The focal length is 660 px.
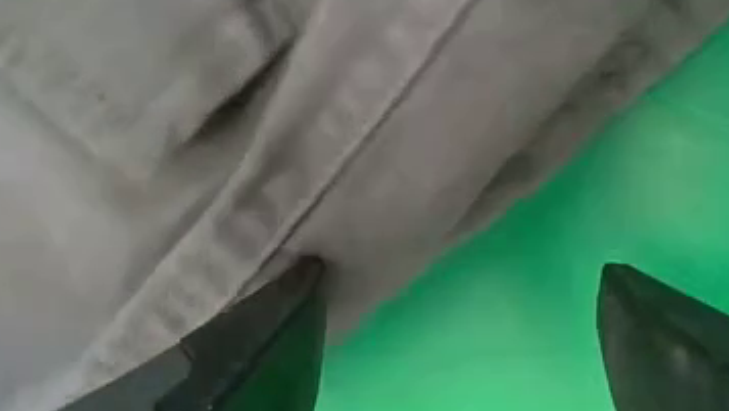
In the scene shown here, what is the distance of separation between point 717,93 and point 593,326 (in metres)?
0.046

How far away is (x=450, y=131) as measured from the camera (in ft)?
0.329

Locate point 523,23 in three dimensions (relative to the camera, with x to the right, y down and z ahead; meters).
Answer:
(0.023, -0.026, 0.093)

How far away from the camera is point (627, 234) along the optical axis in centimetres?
11.6

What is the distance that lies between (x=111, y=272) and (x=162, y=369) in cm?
8.0

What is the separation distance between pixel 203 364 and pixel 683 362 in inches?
2.16

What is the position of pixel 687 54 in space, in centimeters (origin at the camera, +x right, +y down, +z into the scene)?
(5.2, -2.4, 10.4)

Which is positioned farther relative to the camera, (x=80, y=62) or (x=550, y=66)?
(x=80, y=62)

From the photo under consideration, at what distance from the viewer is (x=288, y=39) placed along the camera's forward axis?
119mm

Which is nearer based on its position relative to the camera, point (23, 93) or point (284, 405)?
point (284, 405)

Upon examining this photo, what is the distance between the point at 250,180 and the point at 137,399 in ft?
0.186

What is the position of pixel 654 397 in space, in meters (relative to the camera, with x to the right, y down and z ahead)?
(0.037, 0.025, 0.085)

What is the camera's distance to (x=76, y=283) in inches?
5.80

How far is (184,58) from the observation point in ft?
0.412

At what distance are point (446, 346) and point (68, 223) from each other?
0.279ft

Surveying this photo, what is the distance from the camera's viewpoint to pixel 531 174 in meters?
0.113

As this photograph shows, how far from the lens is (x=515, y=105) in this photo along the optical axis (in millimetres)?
99

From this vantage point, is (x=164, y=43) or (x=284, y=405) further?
(x=164, y=43)

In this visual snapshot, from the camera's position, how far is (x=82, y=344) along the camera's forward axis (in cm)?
15.0

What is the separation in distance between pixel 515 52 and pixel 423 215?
0.030 m

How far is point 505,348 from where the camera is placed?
0.422ft
